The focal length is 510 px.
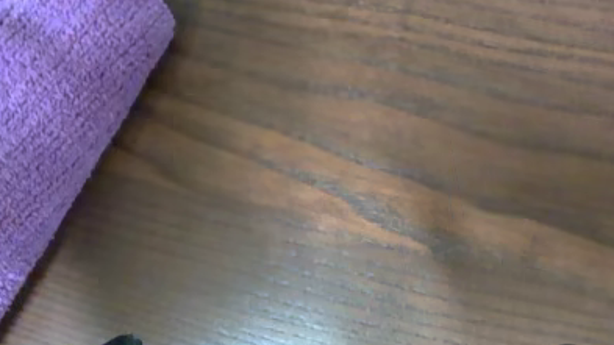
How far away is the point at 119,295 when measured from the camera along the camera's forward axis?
21.0 centimetres

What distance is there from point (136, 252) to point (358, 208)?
94 millimetres

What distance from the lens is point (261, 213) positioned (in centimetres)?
20.1

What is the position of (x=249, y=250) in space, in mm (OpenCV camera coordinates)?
(-22, 31, 200)

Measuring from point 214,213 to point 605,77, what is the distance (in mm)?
156

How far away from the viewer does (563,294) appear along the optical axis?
0.548ft

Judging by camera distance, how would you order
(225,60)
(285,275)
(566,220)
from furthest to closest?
(225,60) > (285,275) > (566,220)

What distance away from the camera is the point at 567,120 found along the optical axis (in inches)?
6.99

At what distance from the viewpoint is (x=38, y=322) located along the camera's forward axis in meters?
0.217

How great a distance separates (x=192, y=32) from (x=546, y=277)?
0.566ft

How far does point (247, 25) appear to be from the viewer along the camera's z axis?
0.218m

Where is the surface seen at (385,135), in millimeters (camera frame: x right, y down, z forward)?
(30, -14, 194)

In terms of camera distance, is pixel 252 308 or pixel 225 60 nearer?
pixel 252 308

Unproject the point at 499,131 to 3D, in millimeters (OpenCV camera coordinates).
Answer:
(71, -15, 183)

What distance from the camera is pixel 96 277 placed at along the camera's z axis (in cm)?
21.5

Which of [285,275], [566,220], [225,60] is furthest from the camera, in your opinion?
[225,60]

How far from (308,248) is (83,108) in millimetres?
102

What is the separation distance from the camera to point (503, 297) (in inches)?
6.77

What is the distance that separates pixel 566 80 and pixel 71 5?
0.611 feet

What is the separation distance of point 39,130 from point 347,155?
118 millimetres

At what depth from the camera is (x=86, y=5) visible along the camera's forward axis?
20.0 cm

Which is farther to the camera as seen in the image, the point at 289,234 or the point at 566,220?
the point at 289,234

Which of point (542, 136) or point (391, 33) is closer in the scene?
point (542, 136)
